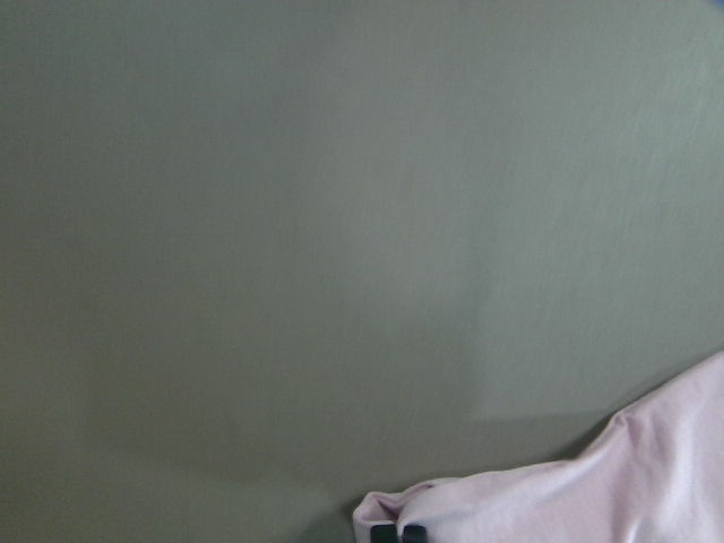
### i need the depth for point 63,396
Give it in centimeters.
18.2 centimeters

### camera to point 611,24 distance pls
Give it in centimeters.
22.7 centimeters

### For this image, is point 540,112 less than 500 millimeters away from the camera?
yes

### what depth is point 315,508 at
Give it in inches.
7.3 inches

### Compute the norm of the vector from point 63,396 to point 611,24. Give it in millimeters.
263 millimeters

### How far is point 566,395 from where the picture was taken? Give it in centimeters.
20.2 centimeters

